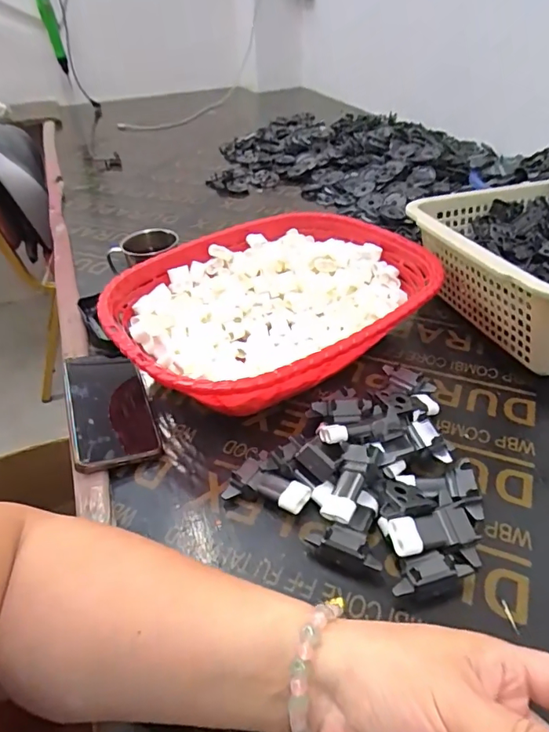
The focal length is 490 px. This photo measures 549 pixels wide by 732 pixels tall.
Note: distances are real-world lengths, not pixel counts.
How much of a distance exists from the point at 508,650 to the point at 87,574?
234 millimetres

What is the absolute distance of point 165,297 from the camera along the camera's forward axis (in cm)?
55.7

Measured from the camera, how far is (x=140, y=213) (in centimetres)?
84.6

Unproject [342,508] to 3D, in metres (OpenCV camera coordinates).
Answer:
(0.052, 0.109, 0.374)

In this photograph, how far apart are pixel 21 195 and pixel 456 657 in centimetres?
143.1

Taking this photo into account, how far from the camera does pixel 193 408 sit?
1.658ft

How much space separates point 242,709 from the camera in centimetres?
25.1

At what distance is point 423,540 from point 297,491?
0.101 m

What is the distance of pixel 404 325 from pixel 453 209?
0.176 metres

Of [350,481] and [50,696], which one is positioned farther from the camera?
[350,481]

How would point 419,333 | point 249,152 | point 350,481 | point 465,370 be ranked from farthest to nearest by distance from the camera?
point 249,152 > point 419,333 > point 465,370 > point 350,481

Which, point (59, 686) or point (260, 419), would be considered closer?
point (59, 686)

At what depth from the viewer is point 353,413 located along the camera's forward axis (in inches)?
17.36

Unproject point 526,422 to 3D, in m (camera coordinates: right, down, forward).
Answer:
(0.243, 0.055, 0.471)

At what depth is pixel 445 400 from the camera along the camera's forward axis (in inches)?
19.37

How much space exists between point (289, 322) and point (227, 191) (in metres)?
0.535

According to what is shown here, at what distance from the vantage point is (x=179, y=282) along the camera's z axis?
570mm

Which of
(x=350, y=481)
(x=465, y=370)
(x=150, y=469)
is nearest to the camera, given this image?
(x=350, y=481)

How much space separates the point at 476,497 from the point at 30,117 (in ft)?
6.018

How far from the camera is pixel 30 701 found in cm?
28.7

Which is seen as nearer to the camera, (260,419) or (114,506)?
(114,506)

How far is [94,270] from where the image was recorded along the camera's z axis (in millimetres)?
753

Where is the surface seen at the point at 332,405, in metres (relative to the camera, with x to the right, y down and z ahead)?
(0.051, 0.035, 0.430)
